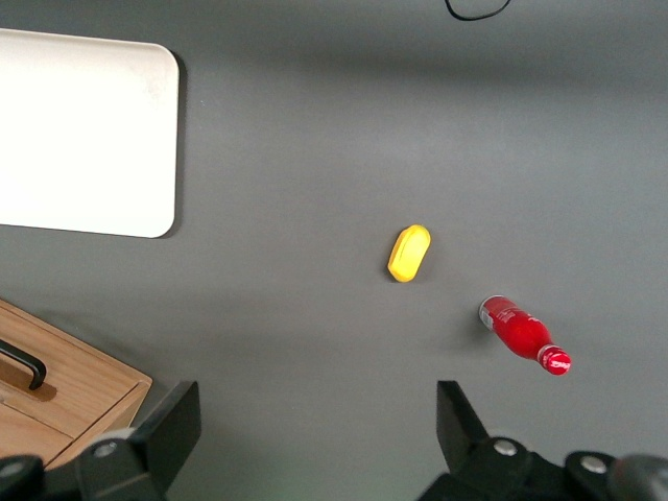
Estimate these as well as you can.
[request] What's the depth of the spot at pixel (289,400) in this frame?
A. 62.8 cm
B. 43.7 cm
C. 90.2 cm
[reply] A
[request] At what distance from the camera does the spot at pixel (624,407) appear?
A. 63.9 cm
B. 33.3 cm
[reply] A
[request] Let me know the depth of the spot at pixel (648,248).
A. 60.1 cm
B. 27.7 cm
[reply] A
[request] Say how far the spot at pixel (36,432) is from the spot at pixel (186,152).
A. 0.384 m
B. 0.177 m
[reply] A
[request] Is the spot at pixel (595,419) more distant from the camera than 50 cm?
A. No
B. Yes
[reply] B
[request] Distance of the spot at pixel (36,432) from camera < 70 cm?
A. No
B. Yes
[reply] B
